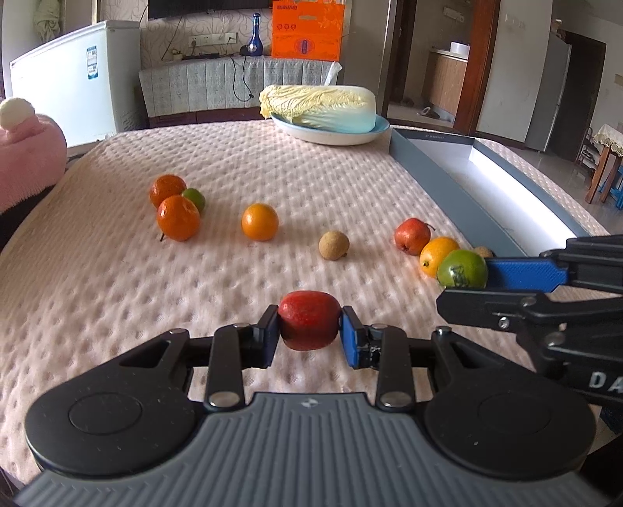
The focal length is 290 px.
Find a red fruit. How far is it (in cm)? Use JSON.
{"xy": [309, 320], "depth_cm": 13.8}
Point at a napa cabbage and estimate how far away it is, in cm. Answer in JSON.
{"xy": [320, 107], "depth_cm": 43.3}
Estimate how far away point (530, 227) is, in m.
0.30
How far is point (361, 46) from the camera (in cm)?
177.0
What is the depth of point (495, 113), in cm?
224.8
